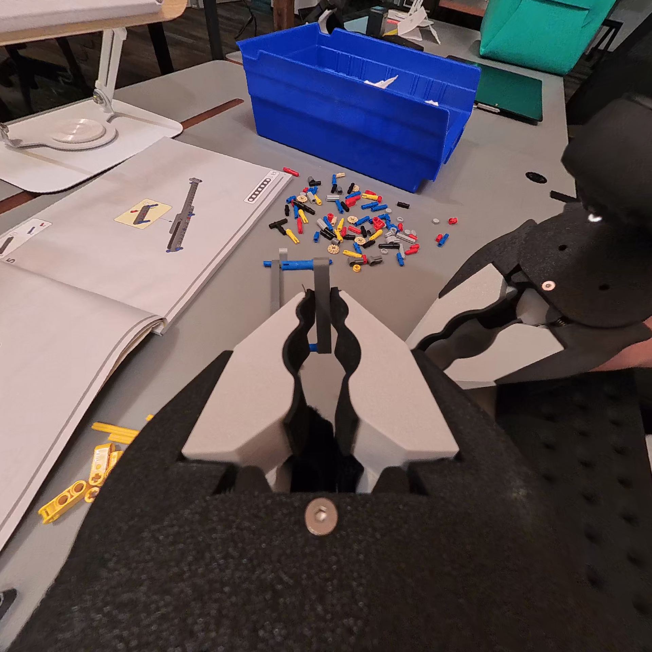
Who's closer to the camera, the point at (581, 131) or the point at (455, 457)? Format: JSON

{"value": "point at (455, 457)"}

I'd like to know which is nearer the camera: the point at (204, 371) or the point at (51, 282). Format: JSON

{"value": "point at (204, 371)"}

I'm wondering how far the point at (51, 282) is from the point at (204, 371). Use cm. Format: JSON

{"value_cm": 23.1}

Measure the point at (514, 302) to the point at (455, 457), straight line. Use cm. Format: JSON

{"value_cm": 17.3}

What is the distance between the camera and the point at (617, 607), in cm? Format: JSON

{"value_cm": 14.2}

